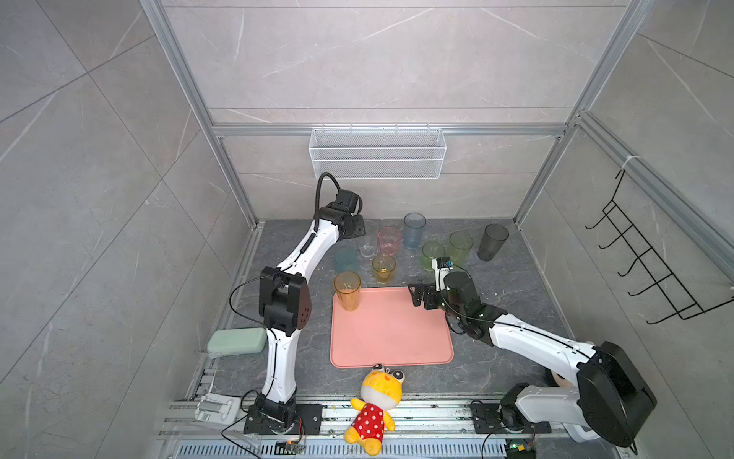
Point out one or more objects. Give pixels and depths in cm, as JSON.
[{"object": "blue tall glass", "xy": [414, 225], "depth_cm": 103.4}, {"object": "clear glass", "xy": [367, 251], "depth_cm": 109.4}, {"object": "pink plastic tray", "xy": [385, 323], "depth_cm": 92.7}, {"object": "white clip device", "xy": [218, 408], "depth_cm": 75.0}, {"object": "short amber glass", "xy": [383, 265], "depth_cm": 104.7}, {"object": "dark grey glass", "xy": [495, 235], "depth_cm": 100.5}]
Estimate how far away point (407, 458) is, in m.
0.703
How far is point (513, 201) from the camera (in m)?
1.214
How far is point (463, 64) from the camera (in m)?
0.805
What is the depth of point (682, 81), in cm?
61.9
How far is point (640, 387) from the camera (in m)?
0.435
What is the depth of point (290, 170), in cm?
107.1
